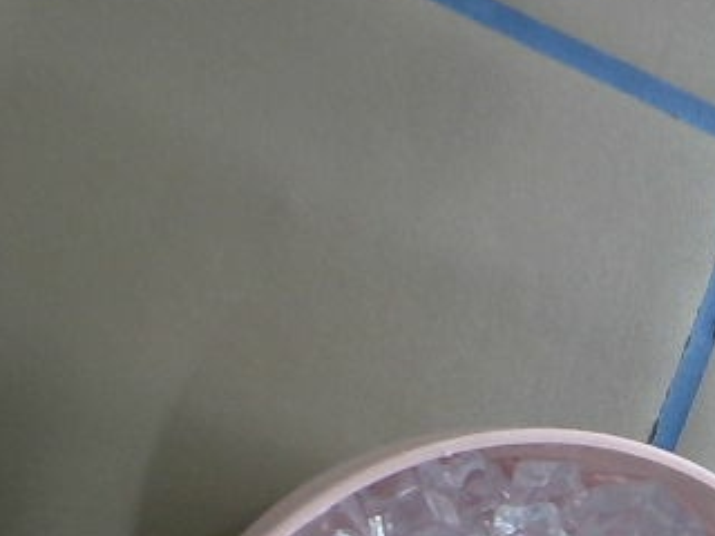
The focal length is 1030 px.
Q: Point (588, 300) — depth?
A: 37.0 centimeters
B: 58.4 centimeters
A: A
Q: What's the depth to point (14, 266)?
A: 9.6 centimeters
B: 32.3 centimeters
C: 17.6 centimeters
D: 5.2 centimeters
A: B
Q: I want to know how far point (244, 117) is from the camera.
A: 33.7 centimeters
B: 63.8 centimeters
C: 17.9 centimeters
A: A
Q: Say the depth of point (36, 369).
A: 65.0 centimeters
B: 129.5 centimeters
C: 32.6 centimeters
A: C
Q: Next, the distance between point (39, 148) and point (588, 300).
A: 9.9 centimeters
B: 19.4 centimeters
C: 5.0 centimeters
D: 38.3 centimeters
A: B
